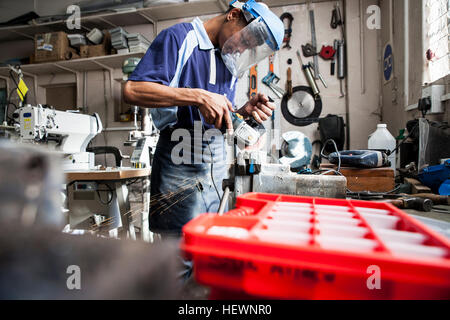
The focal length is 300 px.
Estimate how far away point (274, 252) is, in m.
0.465
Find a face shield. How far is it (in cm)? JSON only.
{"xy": [248, 47], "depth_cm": 123.3}
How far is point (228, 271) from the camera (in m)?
0.487
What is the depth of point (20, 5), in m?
3.557
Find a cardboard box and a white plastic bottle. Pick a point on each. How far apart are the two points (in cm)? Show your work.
Cardboard box: at (52, 47), depth ≈ 315.4 cm
White plastic bottle: at (383, 142), depth ≈ 178.7 cm
Offset in the image plane ≈ 293.9 cm
Depth offset = 315.4 - 178.7 = 136.7 cm
Distance = √(offset in the image plane² + depth offset²) = √(293.9² + 136.7²) = 324.1 cm
